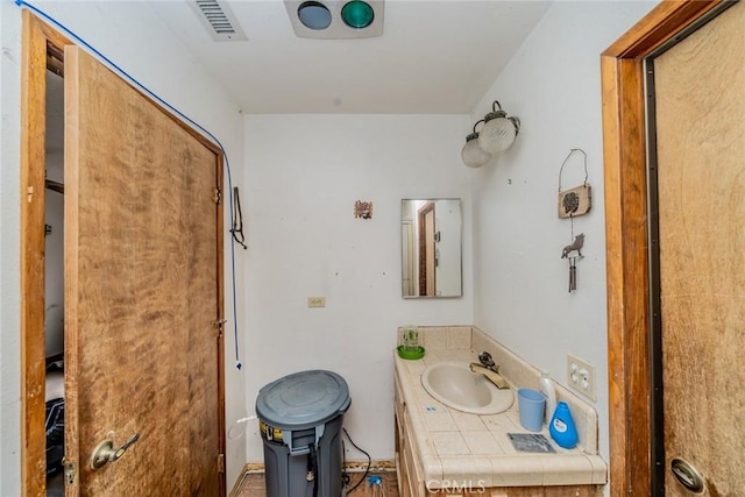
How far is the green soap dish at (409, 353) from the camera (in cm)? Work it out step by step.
Edge pixels: (397, 352), (424, 353)
Actual size ≈ 17.4 cm
Apparent size = √((424 − 397)² + (353 − 352)²) = 27 px
Focal length ≈ 280 px
Distance = focal length × actual size ÷ apparent size = 280 × 17.4 ÷ 27 = 180.4 cm
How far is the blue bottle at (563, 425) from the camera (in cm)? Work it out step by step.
Edge pixels: (559, 401), (574, 448)
Actual size ≈ 16.9 cm
Apparent size = √((574 − 559)² + (448 − 401)²) = 49 px
Distance = focal length × actual size ÷ apparent size = 280 × 16.9 ÷ 49 = 96.6 cm
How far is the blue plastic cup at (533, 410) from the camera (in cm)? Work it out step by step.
Edge pixels: (531, 388), (531, 432)
Actual size ≈ 16.4 cm
Apparent size = 432 − 388 = 44 px
Distance = focal length × actual size ÷ apparent size = 280 × 16.4 ÷ 44 = 104.4 cm
